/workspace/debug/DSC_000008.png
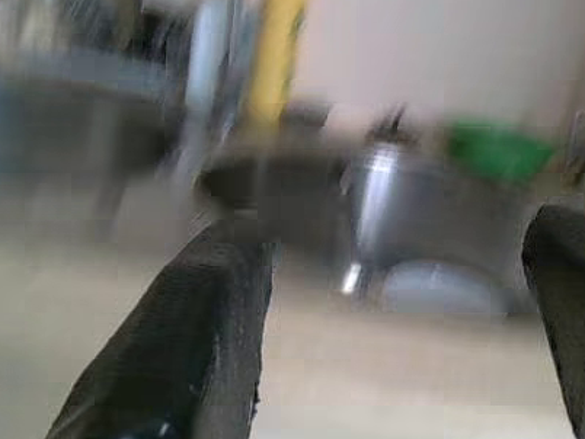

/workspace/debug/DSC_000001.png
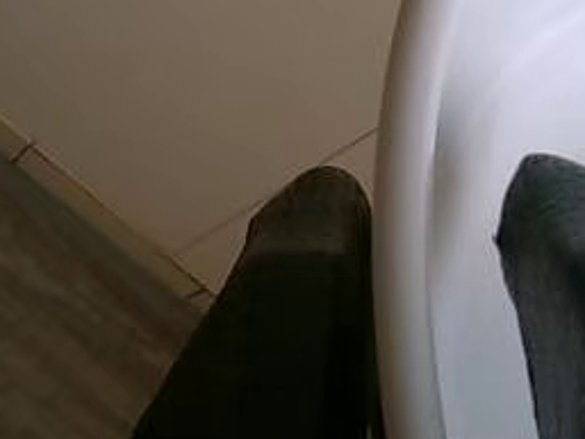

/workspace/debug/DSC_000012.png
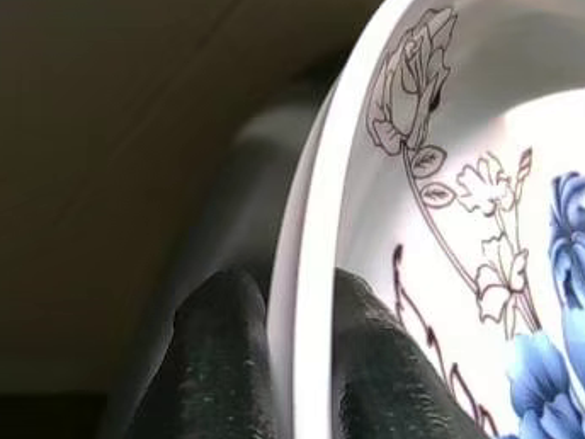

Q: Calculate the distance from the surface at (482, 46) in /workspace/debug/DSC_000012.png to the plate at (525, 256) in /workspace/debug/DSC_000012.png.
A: 4.8 cm
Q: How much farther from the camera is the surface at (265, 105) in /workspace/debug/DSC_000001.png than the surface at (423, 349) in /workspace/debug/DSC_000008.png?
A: 37.5 cm
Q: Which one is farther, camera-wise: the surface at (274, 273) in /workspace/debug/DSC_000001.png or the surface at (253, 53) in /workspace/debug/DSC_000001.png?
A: The surface at (253, 53) in /workspace/debug/DSC_000001.png
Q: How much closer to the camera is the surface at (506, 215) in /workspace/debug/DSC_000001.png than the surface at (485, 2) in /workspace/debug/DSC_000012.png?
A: 4.7 cm
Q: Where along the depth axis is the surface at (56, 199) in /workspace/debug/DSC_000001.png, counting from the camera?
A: 85.3 cm
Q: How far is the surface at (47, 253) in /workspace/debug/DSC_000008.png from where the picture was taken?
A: 27.6 cm
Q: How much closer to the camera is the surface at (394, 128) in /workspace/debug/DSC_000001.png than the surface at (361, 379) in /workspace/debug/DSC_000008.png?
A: 14.0 cm
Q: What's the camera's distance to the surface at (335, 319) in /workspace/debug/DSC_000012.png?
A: 7.6 cm
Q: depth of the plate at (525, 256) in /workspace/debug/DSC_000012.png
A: 16.0 cm
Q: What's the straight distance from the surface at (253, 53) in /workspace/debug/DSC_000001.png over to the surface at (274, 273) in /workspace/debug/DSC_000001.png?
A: 51.8 cm
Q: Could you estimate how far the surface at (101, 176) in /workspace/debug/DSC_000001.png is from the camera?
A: 80.6 cm
